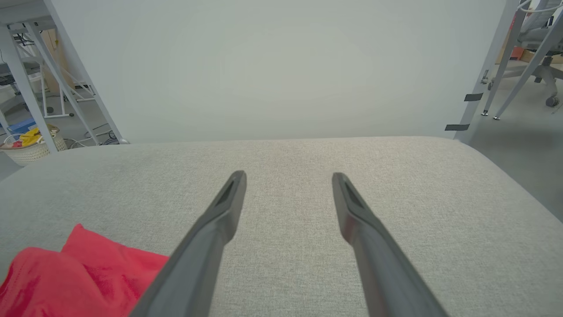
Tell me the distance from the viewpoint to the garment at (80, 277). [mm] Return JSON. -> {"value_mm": 206}
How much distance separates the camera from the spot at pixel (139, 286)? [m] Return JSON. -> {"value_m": 0.218}
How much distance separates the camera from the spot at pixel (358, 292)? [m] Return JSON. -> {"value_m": 0.218}
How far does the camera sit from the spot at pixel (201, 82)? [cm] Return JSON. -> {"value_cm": 66.4}
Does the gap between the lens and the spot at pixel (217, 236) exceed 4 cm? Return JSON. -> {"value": true}
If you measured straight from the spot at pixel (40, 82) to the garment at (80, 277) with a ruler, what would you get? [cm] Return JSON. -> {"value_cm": 285.1}
